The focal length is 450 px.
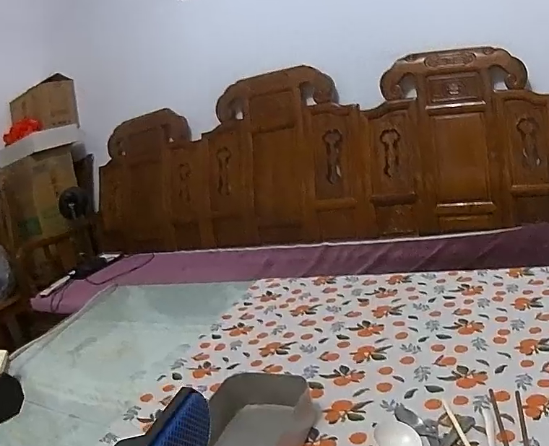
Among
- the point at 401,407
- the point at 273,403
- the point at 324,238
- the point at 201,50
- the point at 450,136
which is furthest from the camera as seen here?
the point at 201,50

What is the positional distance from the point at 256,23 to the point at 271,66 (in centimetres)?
20.5

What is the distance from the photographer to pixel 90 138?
231.7cm

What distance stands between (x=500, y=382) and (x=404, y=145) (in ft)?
3.782

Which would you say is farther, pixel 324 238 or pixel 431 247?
pixel 324 238

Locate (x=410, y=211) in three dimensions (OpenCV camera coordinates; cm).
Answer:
(47.4, -4.3, 150.9)

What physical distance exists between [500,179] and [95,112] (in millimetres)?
2023

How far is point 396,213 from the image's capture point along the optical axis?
1532mm

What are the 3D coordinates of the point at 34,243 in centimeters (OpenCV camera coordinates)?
(-115.5, 6.3, 189.1)

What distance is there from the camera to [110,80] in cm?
216.1

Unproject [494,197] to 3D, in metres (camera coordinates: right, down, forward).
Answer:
(0.733, -0.098, 1.369)

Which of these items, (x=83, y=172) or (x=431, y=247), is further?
(x=83, y=172)

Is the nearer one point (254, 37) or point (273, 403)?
point (273, 403)

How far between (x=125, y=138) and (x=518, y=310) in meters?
1.982

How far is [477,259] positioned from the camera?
1.169m

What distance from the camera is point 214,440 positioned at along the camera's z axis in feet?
1.697

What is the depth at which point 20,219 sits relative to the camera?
2.040m

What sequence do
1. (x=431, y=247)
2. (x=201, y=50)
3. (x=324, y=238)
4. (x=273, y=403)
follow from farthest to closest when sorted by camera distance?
1. (x=201, y=50)
2. (x=324, y=238)
3. (x=431, y=247)
4. (x=273, y=403)

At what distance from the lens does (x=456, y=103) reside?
1426 mm

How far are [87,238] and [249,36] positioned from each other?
125.2 cm

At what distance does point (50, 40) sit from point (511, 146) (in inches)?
100.93

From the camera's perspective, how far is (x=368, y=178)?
158.4 centimetres

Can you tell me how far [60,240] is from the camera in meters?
2.001
